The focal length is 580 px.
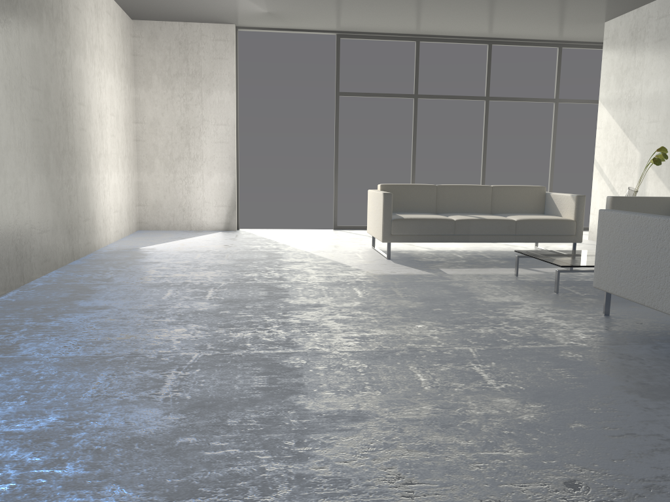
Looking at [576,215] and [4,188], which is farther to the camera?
[576,215]

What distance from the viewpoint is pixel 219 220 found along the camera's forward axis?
7288 mm

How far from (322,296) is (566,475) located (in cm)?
223

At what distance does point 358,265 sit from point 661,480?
3427mm

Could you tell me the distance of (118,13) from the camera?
20.4ft

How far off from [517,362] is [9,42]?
350 centimetres

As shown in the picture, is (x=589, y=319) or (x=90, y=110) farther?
(x=90, y=110)

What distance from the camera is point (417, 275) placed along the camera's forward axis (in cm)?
440

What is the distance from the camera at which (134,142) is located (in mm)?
6972

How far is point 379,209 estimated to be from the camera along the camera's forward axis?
5225 millimetres

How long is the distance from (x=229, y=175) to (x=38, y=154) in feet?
10.7

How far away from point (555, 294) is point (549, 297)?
0.13 metres

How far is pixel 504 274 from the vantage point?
178 inches

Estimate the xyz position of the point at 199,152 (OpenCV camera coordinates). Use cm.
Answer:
(-166, -121, 715)

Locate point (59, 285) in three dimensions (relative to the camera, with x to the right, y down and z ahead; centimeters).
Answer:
(-182, 23, 383)

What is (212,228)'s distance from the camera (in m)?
7.29

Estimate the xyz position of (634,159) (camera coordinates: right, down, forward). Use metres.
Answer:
(3.14, -0.97, 6.09)

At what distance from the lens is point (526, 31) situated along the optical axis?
23.3 feet

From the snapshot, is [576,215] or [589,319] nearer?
[589,319]

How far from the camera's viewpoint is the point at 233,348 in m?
2.55

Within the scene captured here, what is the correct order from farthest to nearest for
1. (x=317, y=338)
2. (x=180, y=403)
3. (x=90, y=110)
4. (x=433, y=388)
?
1. (x=90, y=110)
2. (x=317, y=338)
3. (x=433, y=388)
4. (x=180, y=403)

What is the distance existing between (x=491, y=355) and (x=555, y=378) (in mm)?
315

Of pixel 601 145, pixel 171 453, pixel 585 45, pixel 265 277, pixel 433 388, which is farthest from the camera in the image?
pixel 585 45
